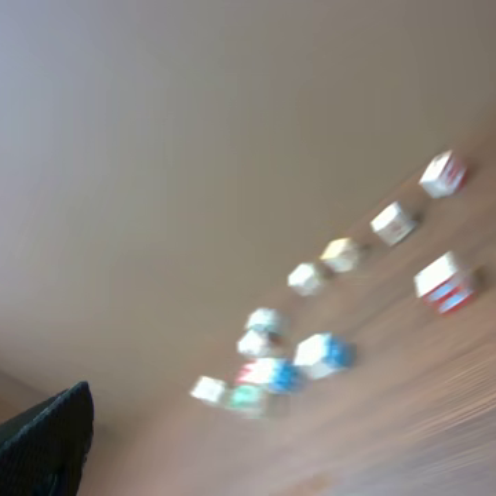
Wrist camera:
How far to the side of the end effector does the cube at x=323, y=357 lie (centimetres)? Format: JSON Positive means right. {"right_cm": 1.2}
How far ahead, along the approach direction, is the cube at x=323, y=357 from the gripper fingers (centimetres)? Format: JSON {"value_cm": 27.7}
